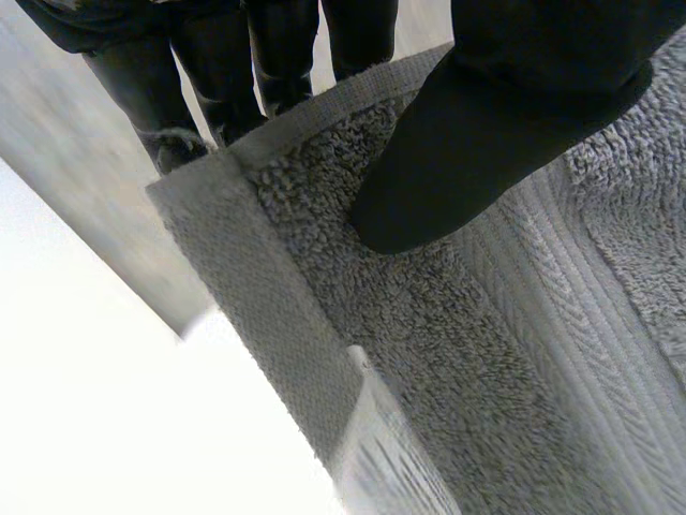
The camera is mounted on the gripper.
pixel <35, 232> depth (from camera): 0.546 metres
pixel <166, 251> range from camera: 0.673 metres
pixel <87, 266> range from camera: 0.604 metres
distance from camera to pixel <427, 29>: 0.639 metres
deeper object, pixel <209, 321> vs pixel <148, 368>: Pixel <209, 321>
